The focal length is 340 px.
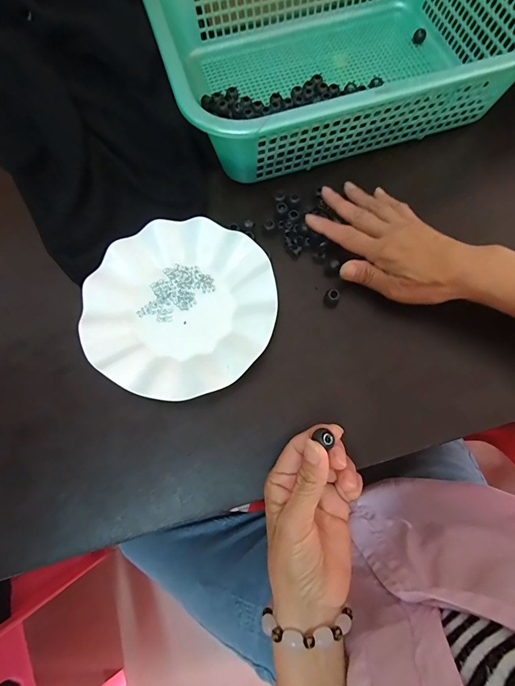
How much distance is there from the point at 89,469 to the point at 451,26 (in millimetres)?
657

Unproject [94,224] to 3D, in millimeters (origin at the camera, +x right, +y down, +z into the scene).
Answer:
(-161, -117, 340)

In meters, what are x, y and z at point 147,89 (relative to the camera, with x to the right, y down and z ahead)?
(-0.106, -0.244, 0.331)

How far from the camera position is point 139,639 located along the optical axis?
0.88m

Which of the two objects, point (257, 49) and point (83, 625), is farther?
point (83, 625)

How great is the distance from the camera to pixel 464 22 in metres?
0.41

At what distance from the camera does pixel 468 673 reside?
18.8 centimetres

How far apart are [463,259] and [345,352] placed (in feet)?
0.44

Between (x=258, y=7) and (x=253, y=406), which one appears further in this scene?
(x=258, y=7)

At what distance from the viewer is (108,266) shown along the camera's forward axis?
1.146ft

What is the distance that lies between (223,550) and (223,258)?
0.42m

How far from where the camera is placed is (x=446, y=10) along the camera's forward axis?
43.0 cm

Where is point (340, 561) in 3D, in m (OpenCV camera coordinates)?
(0.061, 0.163, 0.255)

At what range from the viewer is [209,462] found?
0.31m

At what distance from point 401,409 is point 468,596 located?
0.483ft

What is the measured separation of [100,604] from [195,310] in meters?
1.02

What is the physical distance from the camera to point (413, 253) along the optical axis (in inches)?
12.64

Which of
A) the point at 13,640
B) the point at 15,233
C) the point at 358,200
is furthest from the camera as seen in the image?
the point at 13,640

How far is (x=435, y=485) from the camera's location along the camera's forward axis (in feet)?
1.30

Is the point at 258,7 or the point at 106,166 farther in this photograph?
the point at 258,7

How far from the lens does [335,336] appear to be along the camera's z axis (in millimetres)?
354

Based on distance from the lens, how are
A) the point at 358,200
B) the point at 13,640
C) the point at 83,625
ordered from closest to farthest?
the point at 358,200 → the point at 13,640 → the point at 83,625

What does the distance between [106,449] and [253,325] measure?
0.590 ft
